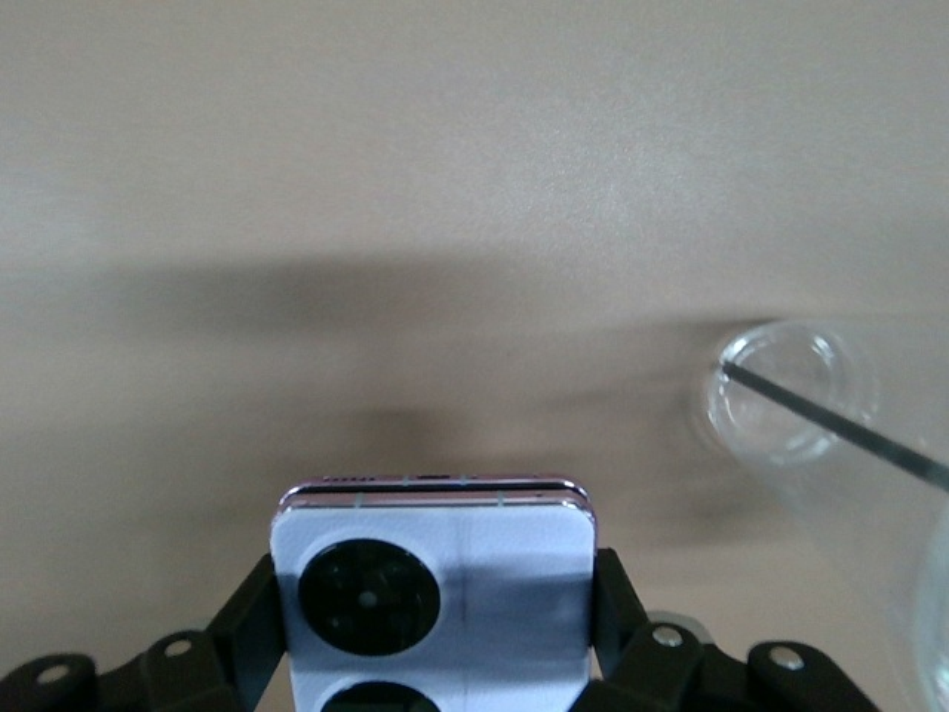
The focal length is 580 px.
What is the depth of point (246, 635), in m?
0.12
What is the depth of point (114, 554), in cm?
24.2
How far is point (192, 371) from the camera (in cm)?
22.6
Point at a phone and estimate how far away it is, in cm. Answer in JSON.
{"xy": [433, 579], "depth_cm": 12.6}
